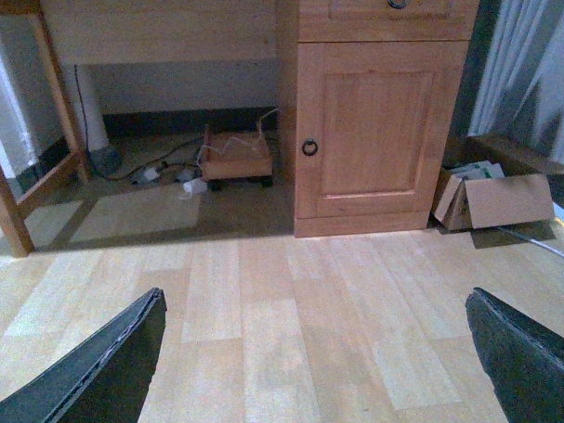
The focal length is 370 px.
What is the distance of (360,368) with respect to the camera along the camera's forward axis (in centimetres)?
70.5

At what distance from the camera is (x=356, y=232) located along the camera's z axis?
108.4 centimetres

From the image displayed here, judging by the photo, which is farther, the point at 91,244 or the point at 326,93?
the point at 91,244

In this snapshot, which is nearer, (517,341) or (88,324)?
(517,341)

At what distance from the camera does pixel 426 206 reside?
3.505ft

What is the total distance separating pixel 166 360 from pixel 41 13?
107.8cm

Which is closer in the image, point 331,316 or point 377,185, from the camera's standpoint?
point 331,316

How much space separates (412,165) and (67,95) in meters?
1.169

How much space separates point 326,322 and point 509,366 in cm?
76.0

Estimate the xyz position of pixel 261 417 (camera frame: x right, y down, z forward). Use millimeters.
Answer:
(-35, 356, 624)

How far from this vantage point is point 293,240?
108.1 cm

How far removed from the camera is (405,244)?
1.052 metres

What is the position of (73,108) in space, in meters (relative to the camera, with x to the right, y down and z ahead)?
(-0.752, -0.375, 1.337)

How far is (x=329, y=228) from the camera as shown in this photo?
1.070 m

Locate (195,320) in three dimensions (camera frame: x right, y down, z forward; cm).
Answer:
(-19.3, 24.5, 82.2)

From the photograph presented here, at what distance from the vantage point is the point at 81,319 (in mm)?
819

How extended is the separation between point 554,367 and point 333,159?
916 mm

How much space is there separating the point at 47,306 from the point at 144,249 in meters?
0.279

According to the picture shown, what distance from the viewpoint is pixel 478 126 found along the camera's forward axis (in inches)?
52.13

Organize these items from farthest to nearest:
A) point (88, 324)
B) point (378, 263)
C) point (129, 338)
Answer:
point (378, 263) > point (88, 324) > point (129, 338)

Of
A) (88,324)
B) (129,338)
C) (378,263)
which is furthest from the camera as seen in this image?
(378,263)

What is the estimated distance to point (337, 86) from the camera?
2.885ft

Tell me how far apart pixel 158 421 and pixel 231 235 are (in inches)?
22.60
